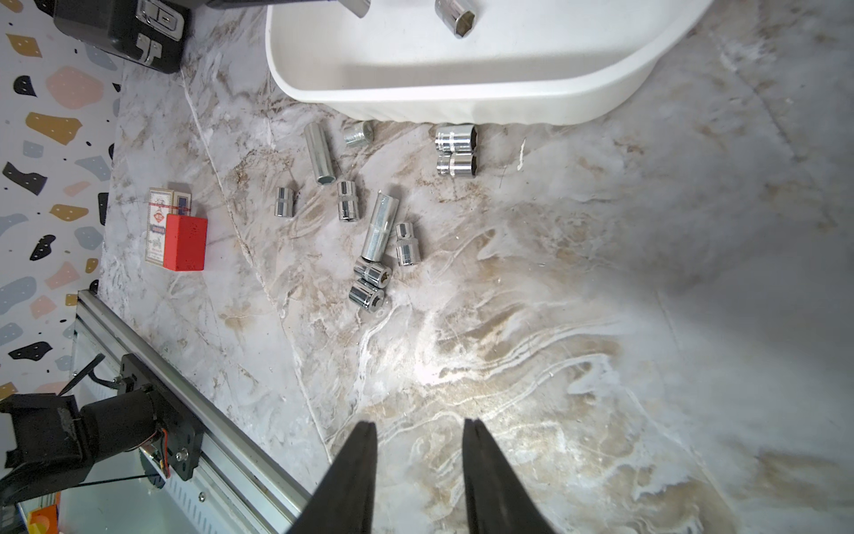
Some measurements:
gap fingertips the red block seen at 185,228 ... 37 cm.
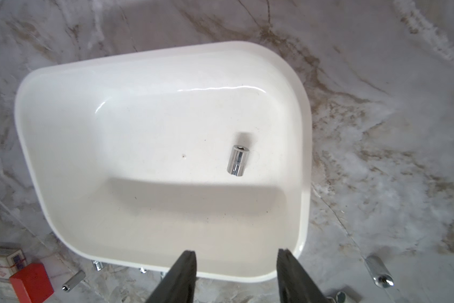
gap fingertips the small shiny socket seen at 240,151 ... 10 cm.
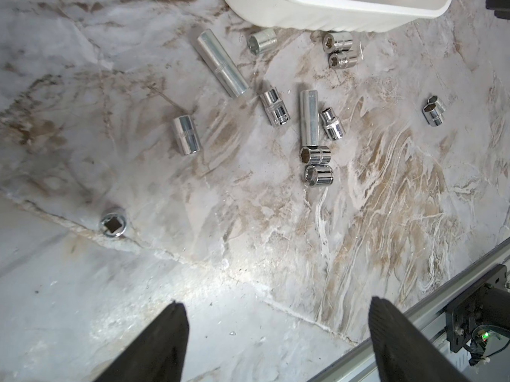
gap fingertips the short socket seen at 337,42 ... 23 cm.
